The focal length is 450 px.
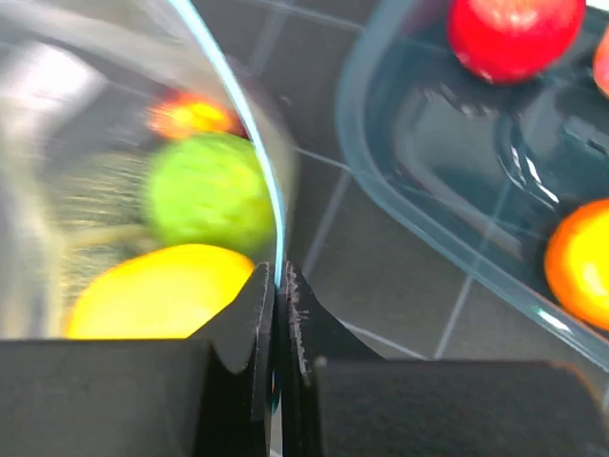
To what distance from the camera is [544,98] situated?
1.061 feet

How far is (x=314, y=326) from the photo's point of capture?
0.09 meters

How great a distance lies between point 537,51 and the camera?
0.28m

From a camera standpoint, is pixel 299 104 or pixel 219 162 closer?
pixel 219 162

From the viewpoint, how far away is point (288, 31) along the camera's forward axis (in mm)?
365

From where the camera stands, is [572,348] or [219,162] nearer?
[219,162]

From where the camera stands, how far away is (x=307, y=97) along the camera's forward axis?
356 millimetres

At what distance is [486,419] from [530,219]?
1.050 ft

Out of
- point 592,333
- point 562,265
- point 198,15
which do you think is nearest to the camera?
point 562,265

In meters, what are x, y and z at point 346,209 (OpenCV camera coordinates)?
(0.031, -0.014, 0.341)

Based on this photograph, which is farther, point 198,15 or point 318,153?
point 198,15

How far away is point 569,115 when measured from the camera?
0.32 metres

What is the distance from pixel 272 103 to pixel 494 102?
166 mm

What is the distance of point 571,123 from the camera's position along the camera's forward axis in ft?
1.04

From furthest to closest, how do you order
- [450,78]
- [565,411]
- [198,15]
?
1. [198,15]
2. [450,78]
3. [565,411]

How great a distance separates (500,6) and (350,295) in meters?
0.21

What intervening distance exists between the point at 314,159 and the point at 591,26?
0.22m

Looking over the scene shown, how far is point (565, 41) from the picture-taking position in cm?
27.7

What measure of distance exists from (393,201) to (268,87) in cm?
13.6

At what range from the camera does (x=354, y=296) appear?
33.3cm

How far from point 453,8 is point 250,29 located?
16.4 centimetres

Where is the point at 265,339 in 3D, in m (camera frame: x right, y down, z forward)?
(-0.007, 0.021, 0.086)

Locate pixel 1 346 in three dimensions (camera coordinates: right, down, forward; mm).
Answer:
(-23, 9, 33)
